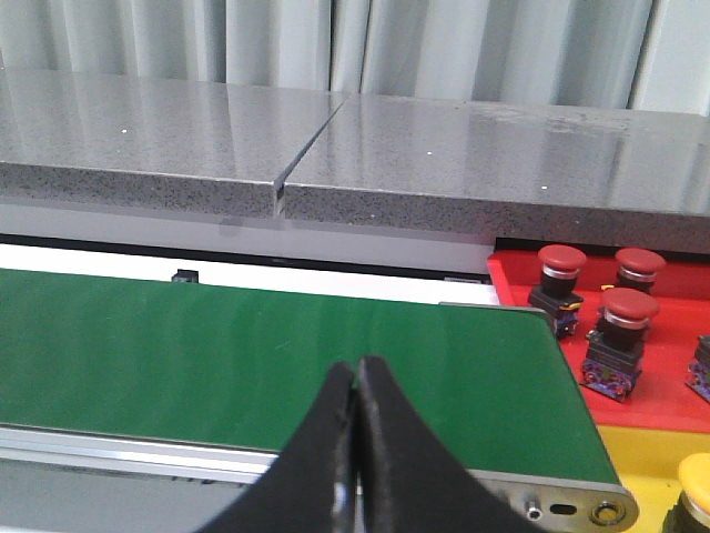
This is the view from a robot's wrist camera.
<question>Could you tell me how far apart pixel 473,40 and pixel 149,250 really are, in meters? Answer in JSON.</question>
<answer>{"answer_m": 0.76}</answer>
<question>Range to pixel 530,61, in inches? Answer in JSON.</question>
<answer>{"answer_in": 42}</answer>
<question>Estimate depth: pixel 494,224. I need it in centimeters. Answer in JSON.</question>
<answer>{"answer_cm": 53}</answer>
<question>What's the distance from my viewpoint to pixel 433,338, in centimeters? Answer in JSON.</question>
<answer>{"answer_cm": 35}</answer>
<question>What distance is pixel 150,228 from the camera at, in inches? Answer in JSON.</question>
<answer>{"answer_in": 23}</answer>
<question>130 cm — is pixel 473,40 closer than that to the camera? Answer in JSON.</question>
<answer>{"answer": true}</answer>
